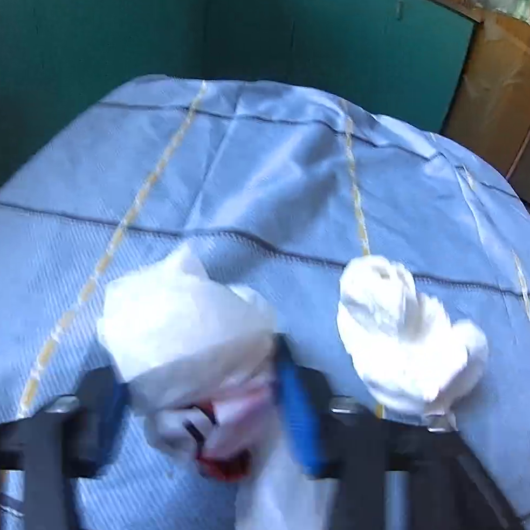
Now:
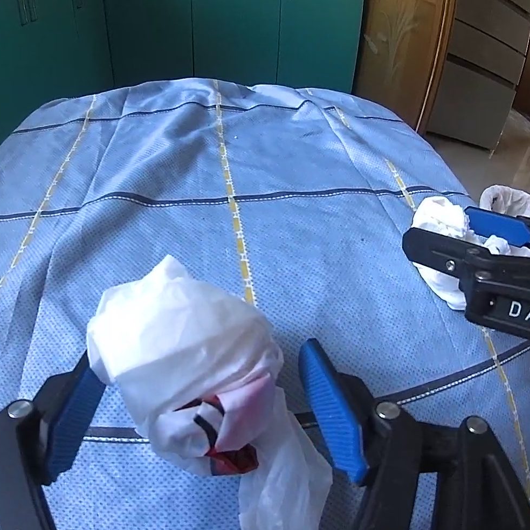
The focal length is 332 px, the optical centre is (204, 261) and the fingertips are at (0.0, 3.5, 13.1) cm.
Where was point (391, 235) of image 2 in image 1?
[512, 353]
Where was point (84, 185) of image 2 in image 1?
[187, 201]
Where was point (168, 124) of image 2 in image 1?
[295, 144]
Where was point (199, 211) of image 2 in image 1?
[332, 279]
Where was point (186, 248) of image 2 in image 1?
[316, 329]
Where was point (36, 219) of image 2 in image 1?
[119, 235]
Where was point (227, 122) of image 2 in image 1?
[358, 158]
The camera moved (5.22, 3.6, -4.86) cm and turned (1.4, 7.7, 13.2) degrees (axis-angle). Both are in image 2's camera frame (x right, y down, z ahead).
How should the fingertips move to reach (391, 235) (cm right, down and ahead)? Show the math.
Same point in image 1: (512, 353)
Lens distortion: too large to triangulate
Depth ≈ 21.0 cm
Right of the camera ≈ 13.4 cm
Down from the camera ≈ -1.8 cm
Offset = (right, down, depth) - fingertips = (13.4, -1.8, 21.0) - (0.0, 3.5, 13.1) = (13.4, -5.3, 7.9) cm
Would closing now pinch that exact spot? no
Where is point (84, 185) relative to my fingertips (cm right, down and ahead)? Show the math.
Same point in image 1: (187, 201)
Lens distortion: too large to triangulate
Depth ≈ 25.5 cm
Right of the camera ≈ -9.8 cm
Down from the camera ≈ -6.2 cm
Offset = (right, down, depth) - fingertips = (-9.8, -6.2, 25.5) - (0.0, 3.5, 13.1) = (-9.8, -9.7, 12.4) cm
Would closing now pinch that exact spot? no
